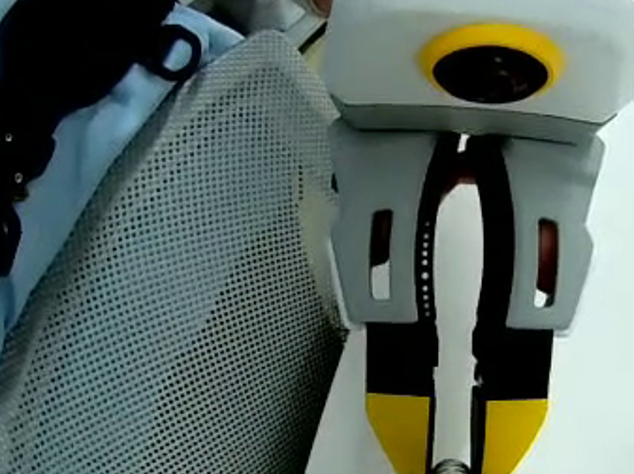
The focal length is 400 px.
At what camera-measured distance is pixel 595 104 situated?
7.1 cm

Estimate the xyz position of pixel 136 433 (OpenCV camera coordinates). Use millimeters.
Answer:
(-111, 102, 192)

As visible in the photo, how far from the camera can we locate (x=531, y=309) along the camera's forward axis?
0.10 metres

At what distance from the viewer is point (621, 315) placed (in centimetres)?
19.0

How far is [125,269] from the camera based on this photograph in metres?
0.20

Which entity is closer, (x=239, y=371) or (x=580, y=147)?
(x=580, y=147)

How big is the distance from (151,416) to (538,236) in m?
0.21

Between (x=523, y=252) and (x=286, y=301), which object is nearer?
(x=523, y=252)

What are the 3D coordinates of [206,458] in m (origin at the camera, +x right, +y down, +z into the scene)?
(-0.076, 0.128, 0.212)

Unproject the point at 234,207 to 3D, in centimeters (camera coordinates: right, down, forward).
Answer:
(-5.1, -1.8, 23.8)

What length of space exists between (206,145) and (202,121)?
0.01 meters

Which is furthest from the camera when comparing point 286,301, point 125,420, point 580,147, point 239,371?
point 286,301

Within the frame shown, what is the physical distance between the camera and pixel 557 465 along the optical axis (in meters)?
0.16

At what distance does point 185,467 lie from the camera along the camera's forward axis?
20.3 centimetres

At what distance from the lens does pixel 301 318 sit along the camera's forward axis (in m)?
0.27

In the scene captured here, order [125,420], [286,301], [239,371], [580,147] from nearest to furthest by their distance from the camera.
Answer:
1. [580,147]
2. [125,420]
3. [239,371]
4. [286,301]

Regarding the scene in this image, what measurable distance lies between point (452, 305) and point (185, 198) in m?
0.17

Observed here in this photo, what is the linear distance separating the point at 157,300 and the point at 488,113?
0.617 feet

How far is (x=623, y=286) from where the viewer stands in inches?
7.86

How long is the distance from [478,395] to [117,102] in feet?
0.67

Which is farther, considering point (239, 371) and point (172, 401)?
point (239, 371)

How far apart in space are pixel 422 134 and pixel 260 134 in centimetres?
14.8

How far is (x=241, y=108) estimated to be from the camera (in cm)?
23.1
